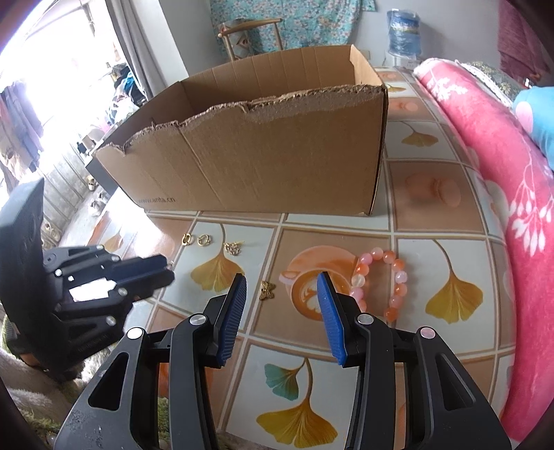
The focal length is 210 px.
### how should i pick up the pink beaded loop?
grip it gently by one side and lift slowly so you don't snap or stretch it.

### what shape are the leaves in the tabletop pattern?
they're fan-shaped, like ginkgo leaves.

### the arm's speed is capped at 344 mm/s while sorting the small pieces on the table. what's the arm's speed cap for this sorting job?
344 mm/s

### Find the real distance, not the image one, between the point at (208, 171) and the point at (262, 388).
About 0.260 metres.

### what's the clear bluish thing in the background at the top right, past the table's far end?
a plastic water bottle

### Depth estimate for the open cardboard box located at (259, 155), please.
Approximately 0.218 metres.

